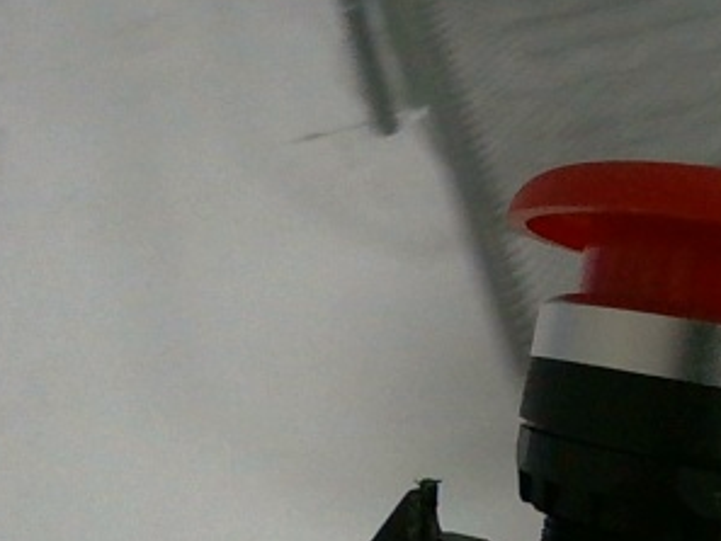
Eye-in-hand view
Query: At what distance from the camera does the button appear? I need it in centimeters. Number only.
Result: 7.5
Query: How far away does point 387,384 sit from the point where this was shot? I need it in centimeters. Number only.
Result: 33.7
Query: distance from camera to point 535,491? I need it in centimeters. Number only.
Result: 8.0
